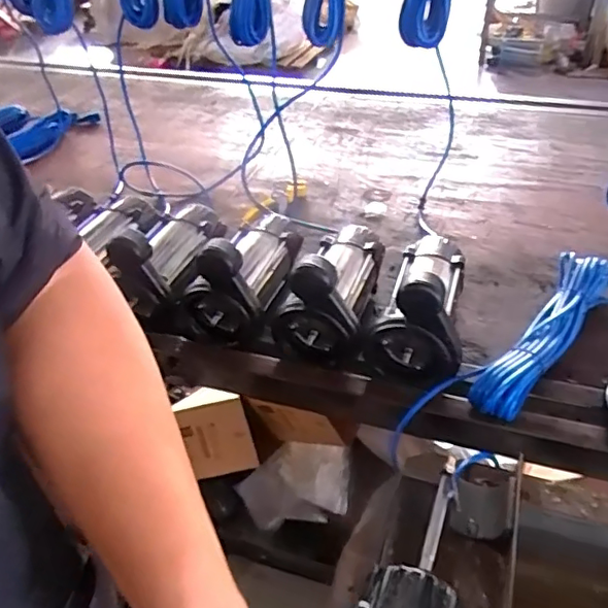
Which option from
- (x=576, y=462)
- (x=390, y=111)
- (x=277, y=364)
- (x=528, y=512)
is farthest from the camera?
(x=390, y=111)

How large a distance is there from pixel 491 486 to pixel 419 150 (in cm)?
86.3

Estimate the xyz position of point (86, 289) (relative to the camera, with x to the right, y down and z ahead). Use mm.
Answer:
(-129, -9, 347)

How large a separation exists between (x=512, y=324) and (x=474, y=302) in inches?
2.66

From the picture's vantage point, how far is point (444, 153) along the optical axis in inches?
49.30

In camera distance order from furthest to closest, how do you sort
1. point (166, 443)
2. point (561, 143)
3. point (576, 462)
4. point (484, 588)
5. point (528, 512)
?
point (561, 143) > point (576, 462) > point (528, 512) > point (484, 588) > point (166, 443)

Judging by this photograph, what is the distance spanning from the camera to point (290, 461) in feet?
4.777

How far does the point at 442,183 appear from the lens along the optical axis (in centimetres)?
113.8

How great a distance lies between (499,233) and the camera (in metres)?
0.996

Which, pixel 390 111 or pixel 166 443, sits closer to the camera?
pixel 166 443

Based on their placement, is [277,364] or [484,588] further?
[277,364]

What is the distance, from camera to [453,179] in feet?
3.785

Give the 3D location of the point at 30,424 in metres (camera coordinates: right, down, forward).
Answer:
(-0.152, 0.067, 0.329)

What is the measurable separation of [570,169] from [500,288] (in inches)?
18.22

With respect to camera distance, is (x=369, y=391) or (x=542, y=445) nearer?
(x=542, y=445)

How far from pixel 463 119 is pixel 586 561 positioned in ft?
3.484

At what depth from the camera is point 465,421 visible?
68.5cm

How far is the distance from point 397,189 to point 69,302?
2.953 ft

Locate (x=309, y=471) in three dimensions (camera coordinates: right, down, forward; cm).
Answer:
(1.5, 41.4, 143.0)

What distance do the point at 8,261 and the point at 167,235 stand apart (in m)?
0.638

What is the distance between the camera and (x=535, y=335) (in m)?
0.725

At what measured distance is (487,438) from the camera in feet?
2.271

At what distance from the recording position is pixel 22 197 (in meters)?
0.303
